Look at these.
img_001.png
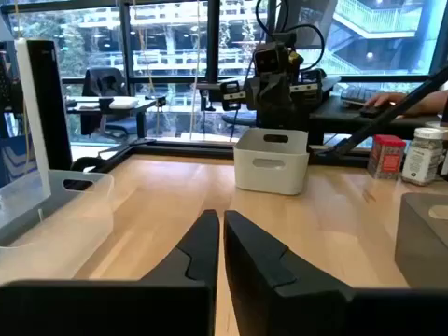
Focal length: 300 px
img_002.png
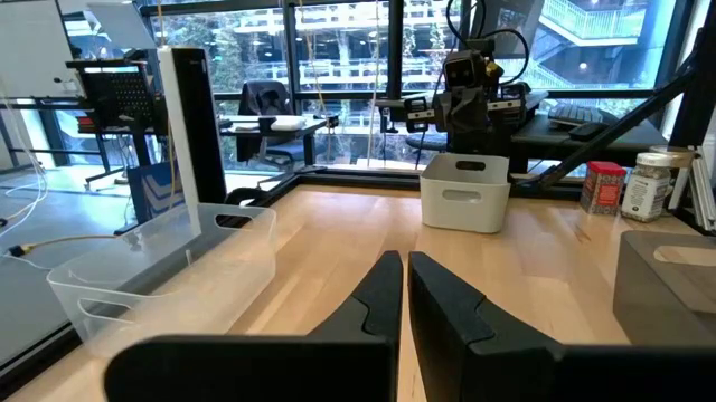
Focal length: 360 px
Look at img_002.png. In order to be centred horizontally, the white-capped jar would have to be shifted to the left.
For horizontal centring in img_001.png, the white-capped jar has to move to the left.
